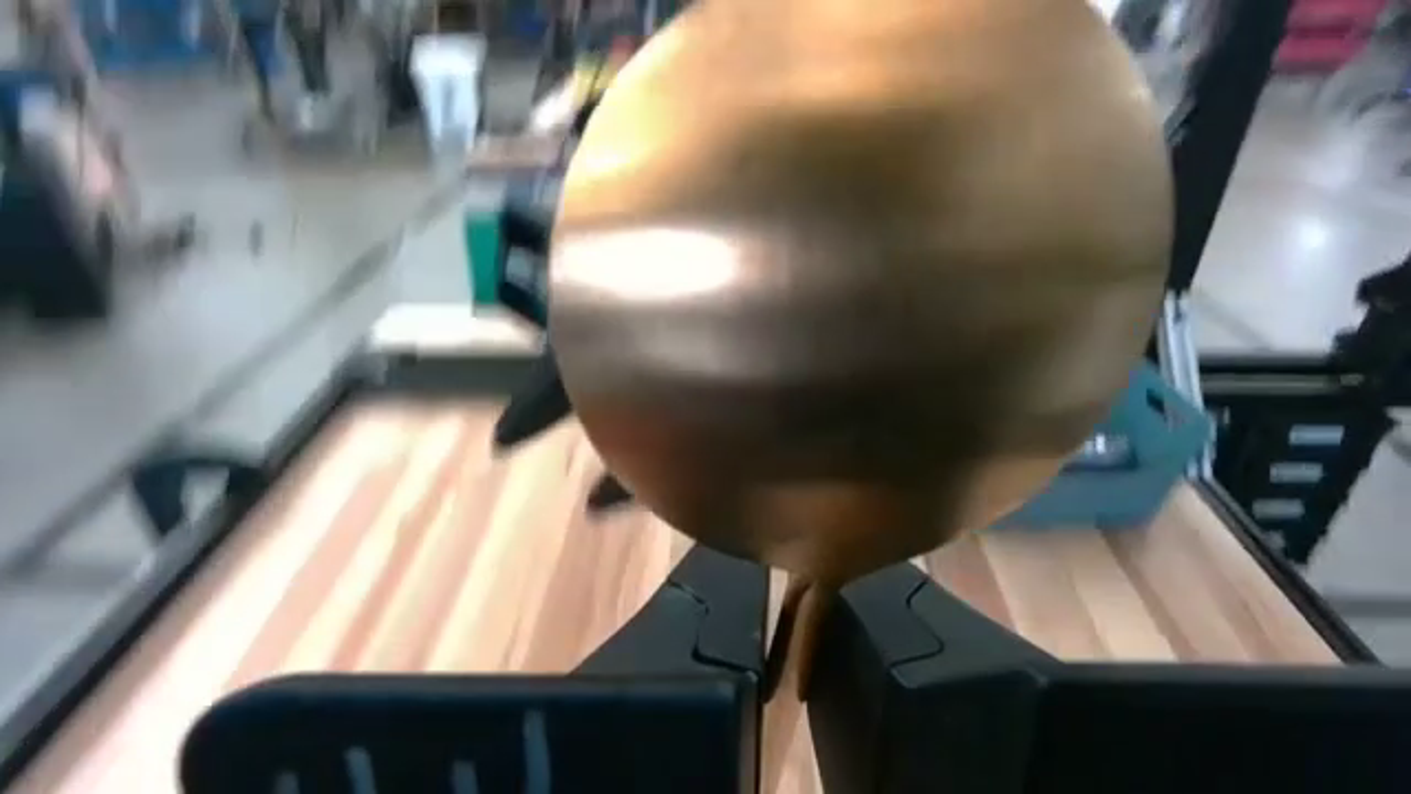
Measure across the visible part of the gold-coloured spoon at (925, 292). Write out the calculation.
Actual size ≈ 5.7 cm
Edges: (550, 292), (1162, 292)
Size in pixels = 1162 - 550 = 612 px
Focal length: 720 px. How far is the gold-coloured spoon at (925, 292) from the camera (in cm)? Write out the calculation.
Depth = focal length × actual size / size in pixels = 720 × 5.7 / 612 = 6.7 cm
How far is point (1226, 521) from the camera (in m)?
0.516
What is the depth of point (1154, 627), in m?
0.437
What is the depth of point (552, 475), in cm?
57.5
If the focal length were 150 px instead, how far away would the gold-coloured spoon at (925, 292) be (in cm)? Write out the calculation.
Depth = focal length × actual size / size in pixels = 150 × 5.7 / 612 = 1.4 cm
